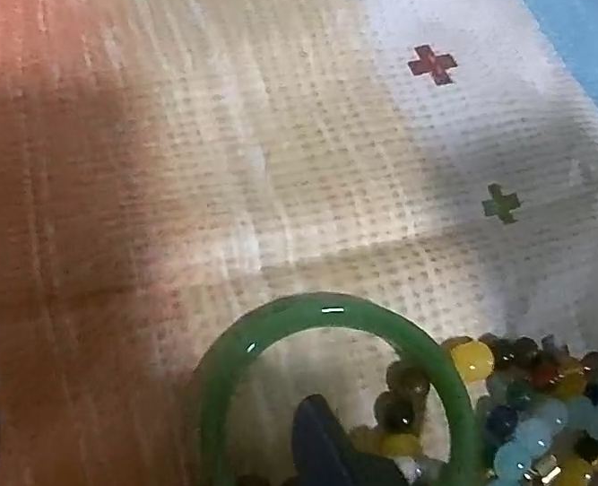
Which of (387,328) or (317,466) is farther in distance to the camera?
(387,328)

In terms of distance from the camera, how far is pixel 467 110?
0.196 meters

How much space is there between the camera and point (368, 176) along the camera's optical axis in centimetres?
17.4

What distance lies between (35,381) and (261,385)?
59mm

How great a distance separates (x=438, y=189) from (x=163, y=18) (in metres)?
0.110

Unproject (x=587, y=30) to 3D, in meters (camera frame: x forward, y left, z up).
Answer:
(0.246, -0.158, 0.108)

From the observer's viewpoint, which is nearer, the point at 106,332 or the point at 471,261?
the point at 106,332

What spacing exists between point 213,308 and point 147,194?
38 mm

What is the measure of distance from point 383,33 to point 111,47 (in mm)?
101

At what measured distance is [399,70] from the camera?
0.641 feet

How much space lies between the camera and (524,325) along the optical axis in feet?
0.558

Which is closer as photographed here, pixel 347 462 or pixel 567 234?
pixel 347 462

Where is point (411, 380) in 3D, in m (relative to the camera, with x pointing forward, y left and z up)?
(0.153, -0.033, -0.038)

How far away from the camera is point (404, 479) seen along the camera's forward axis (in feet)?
0.296

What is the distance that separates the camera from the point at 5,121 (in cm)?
14.9

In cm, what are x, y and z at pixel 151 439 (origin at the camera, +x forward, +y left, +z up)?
(12.8, 3.5, -5.0)

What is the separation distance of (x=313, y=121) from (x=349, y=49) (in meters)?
0.037

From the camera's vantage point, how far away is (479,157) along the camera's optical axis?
0.621 feet

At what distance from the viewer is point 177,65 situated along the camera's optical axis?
17.2 centimetres

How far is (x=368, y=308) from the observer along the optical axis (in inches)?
6.12

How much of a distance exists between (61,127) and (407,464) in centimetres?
13.9

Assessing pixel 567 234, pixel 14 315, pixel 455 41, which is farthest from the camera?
pixel 455 41

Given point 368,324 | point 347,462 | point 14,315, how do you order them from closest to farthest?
point 347,462, point 14,315, point 368,324
